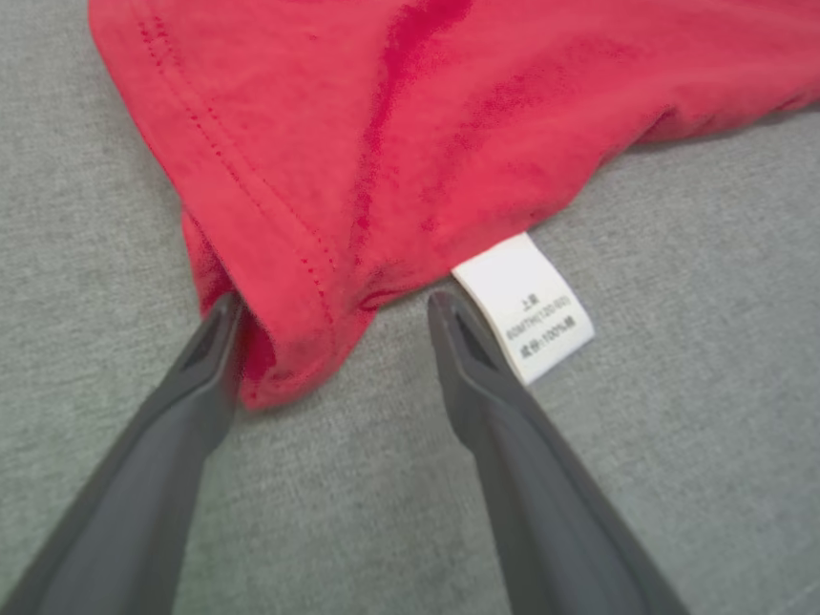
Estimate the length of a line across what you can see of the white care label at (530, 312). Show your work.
Real span ≈ 3.2 cm
Endpoints: (489, 250), (562, 360)
Span in pixels = √((562 − 489)² + (360 − 250)²) = 132 px
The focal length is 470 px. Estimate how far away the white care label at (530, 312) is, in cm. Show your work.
Depth = focal length × real span / span in pixels = 470 × 3.2 / 132 = 11.4 cm
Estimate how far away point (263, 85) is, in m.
0.13
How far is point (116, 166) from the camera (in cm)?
12.5
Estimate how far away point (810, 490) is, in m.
0.10
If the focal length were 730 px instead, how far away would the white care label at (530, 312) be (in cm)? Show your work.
Depth = focal length × real span / span in pixels = 730 × 3.2 / 132 = 17.7 cm
